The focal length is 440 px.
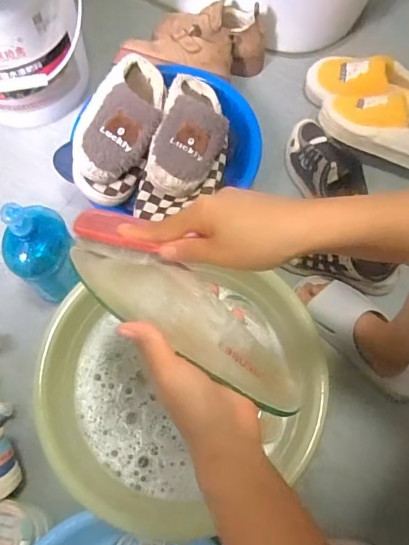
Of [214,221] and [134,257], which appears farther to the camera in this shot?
[134,257]

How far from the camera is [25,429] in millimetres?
743

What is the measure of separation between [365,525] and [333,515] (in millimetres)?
51

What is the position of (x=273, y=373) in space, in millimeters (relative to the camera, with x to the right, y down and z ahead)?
(56, 84, 363)

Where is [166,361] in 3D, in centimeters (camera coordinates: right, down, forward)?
(-2.6, 6.2, 30.1)

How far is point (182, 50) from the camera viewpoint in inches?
34.04

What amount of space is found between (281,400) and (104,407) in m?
0.394

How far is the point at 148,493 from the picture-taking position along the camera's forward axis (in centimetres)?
61.8

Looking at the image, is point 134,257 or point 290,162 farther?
point 290,162

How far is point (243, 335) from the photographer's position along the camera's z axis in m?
0.367

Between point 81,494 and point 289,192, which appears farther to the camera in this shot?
point 289,192

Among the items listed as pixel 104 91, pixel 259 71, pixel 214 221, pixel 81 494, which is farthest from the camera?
pixel 259 71

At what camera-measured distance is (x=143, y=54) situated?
0.880 meters

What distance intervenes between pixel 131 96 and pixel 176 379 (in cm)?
56.0

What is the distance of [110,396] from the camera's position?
0.674m

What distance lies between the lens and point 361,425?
0.729 meters

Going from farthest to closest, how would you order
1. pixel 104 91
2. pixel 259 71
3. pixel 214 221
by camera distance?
1. pixel 259 71
2. pixel 104 91
3. pixel 214 221

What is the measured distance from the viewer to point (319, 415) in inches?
23.36

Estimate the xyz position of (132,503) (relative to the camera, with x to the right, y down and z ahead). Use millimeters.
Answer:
(-96, 308, 571)

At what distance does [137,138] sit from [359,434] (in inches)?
23.86

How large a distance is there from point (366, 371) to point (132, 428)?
411 mm

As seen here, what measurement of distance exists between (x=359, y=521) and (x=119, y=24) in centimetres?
111.4

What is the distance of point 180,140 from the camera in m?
0.722
